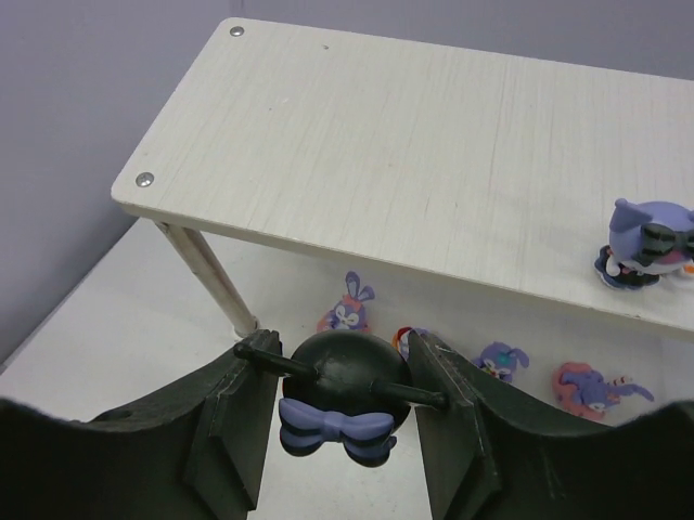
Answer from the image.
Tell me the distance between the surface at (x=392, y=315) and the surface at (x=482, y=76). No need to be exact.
Approximately 297 millimetres.

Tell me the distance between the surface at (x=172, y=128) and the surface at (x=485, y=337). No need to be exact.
Approximately 399 millimetres.

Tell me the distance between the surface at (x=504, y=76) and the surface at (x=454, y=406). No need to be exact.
Approximately 296 millimetres.

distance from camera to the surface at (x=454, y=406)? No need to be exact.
The surface at (x=454, y=406) sits about 80 millimetres away.

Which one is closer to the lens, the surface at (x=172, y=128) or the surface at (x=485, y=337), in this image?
Closer: the surface at (x=172, y=128)

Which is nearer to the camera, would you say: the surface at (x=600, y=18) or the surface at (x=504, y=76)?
Closer: the surface at (x=504, y=76)

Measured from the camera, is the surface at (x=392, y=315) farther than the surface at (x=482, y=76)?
Yes.

